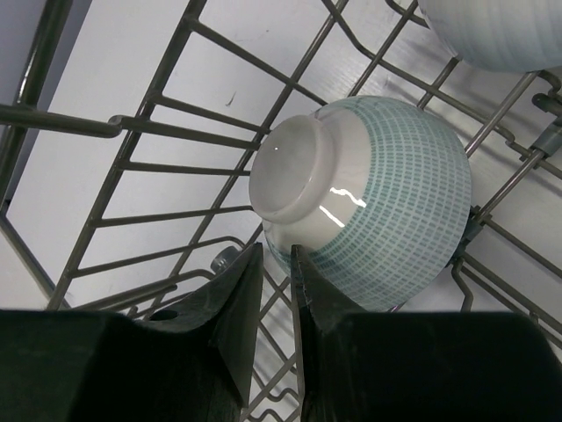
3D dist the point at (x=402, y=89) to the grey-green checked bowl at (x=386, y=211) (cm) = 14.0
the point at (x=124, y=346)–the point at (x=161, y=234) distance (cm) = 32.0
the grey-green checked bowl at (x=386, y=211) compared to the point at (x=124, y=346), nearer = point at (x=124, y=346)
